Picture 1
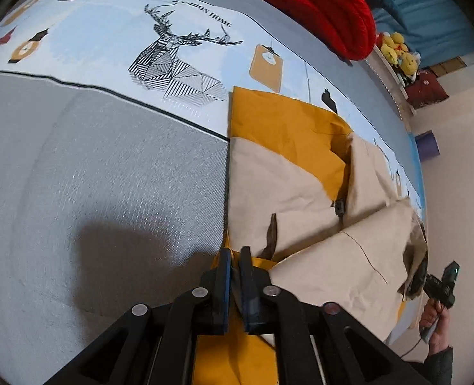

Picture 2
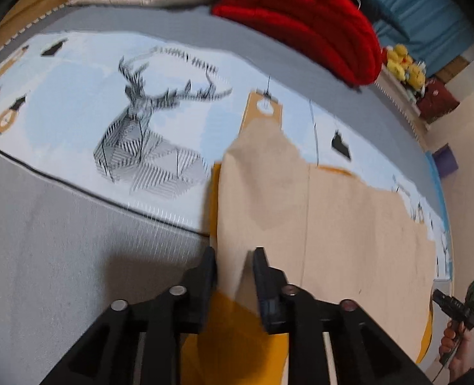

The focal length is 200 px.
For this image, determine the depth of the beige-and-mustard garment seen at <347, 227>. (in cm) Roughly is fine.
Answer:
about 21 cm
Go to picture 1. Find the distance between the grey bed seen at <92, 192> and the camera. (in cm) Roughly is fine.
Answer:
about 13 cm
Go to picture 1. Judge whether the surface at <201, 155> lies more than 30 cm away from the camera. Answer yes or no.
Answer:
no
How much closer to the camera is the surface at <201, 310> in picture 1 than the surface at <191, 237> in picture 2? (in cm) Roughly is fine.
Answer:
10 cm
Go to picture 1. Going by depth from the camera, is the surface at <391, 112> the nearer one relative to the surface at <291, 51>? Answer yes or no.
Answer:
no
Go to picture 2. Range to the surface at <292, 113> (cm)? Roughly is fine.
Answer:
about 30 cm
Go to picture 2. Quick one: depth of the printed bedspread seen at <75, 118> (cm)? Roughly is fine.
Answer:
about 16 cm
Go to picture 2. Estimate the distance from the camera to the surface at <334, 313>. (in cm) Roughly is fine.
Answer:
about 6 cm
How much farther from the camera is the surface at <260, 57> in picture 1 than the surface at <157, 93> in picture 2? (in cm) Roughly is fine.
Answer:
6 cm
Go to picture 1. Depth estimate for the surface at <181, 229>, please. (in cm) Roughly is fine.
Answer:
about 17 cm
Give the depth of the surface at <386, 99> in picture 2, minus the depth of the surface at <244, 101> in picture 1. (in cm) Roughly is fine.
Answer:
60 cm
